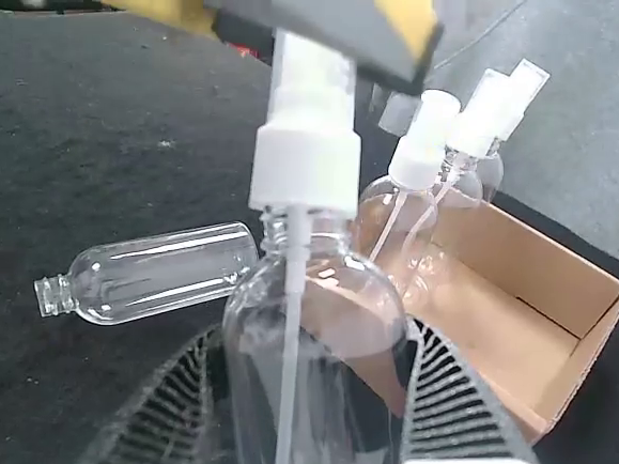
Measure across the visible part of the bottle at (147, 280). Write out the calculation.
Actual size ≈ 4.2 cm
Endpoints: (140, 238), (153, 314)
Apparent size = √((153 - 140)² + (314 - 238)²) = 77 px
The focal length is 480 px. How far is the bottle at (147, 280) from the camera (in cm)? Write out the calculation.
Depth = focal length × actual size / apparent size = 480 × 4.2 / 77 = 26.2 cm
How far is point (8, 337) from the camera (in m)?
0.240
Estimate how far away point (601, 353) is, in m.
0.308
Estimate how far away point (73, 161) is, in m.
0.354
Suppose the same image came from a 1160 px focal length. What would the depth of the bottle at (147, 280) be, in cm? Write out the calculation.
Depth = focal length × actual size / apparent size = 1160 × 4.2 / 77 = 63.3 cm
